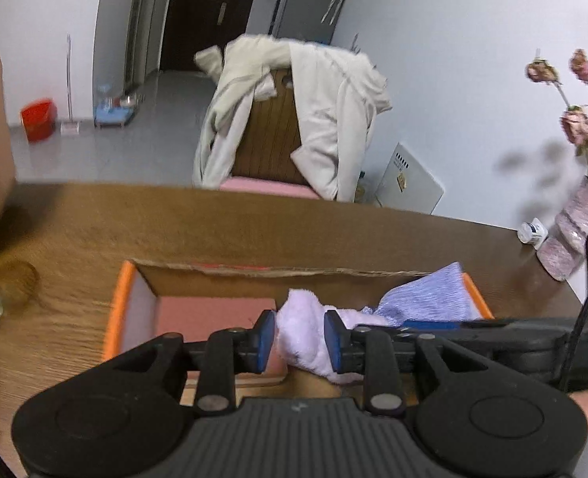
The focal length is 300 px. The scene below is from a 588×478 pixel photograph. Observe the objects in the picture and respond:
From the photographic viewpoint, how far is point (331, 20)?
6.958 feet

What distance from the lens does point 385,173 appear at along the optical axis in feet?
4.688

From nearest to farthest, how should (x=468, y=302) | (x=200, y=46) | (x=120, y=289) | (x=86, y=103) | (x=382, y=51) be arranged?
(x=120, y=289) → (x=468, y=302) → (x=382, y=51) → (x=86, y=103) → (x=200, y=46)

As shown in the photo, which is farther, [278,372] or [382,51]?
[382,51]

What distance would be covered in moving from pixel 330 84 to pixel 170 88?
305.3 cm

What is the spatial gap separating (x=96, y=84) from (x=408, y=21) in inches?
92.46

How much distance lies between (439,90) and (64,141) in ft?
8.452

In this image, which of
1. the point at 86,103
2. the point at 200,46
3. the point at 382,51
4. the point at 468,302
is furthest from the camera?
the point at 200,46

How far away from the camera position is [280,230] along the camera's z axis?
1.242 feet

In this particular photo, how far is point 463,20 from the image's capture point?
32.19 inches

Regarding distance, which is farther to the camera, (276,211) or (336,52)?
(336,52)

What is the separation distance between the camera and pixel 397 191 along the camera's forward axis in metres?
1.328

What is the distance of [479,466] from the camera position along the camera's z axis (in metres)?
0.032

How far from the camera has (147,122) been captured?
2206mm

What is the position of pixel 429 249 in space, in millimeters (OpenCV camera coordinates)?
(212, 16, 429)

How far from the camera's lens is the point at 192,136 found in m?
2.156

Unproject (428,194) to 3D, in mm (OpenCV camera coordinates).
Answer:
(548, -184, 1115)

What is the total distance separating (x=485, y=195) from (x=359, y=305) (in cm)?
81.7

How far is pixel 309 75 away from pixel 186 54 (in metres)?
3.785

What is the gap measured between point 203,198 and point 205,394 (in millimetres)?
355

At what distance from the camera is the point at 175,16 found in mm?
2997

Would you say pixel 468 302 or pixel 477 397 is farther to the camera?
pixel 468 302

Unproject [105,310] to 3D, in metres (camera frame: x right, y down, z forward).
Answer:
(-0.179, 0.066, 0.233)
